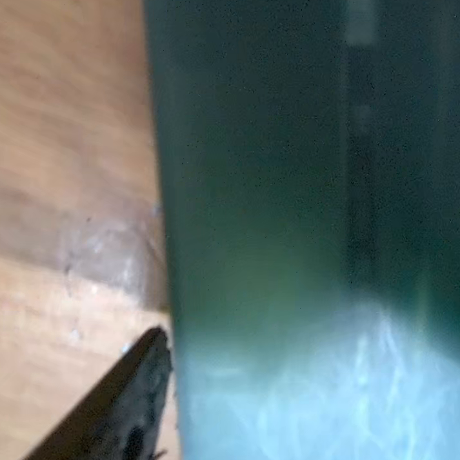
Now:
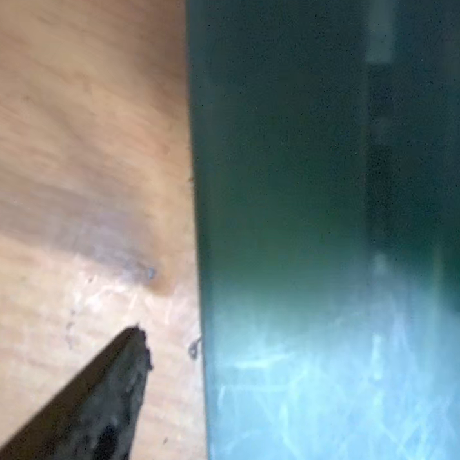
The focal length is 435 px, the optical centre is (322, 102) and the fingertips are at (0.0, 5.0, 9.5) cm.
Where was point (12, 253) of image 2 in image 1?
[1, 189]
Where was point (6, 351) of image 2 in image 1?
out of view
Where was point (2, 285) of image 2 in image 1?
out of view
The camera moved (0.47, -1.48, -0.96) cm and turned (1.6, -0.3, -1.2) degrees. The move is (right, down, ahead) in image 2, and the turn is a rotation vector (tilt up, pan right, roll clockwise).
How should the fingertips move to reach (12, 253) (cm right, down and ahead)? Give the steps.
In image 1: (1, 189)
Lens distortion: small
With the camera's turn undone = (1, 189) rotated by (-1.6, 0.3, 1.2) degrees = (1, 195)
Shift in y = 195 - 253 = -58 px
Pixels from centre = 195 - 102 = 93 px
Depth = (focal length * move down - pixels from centre * move ahead) / shift = (435 * (-1.48) - 93 * (-0.96)) / (-58) = (-643.8 - (-89.28)) / (-58) = -554.52 / (-58) = 9.6 cm
Right of the camera: about -6.8 cm
Down from the camera: about 3.1 cm
Offset = (right, down, depth) - fingertips = (-6.8, 3.1, 9.6) - (0.0, 5.0, 9.5) = (-6.8, -1.9, 0.1) cm
Is that point where the fingertips would close? no
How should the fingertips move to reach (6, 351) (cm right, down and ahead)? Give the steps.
In image 1: out of view, so can't triangulate
Depth by eye: about 10.7 cm
Right of the camera: about -7.8 cm
Down from the camera: about 5.7 cm
Offset = (right, down, depth) - fingertips = (-7.8, 5.7, 10.7) - (0.0, 5.0, 9.5) = (-7.8, 0.7, 1.2) cm
Is that point where the fingertips would close? no
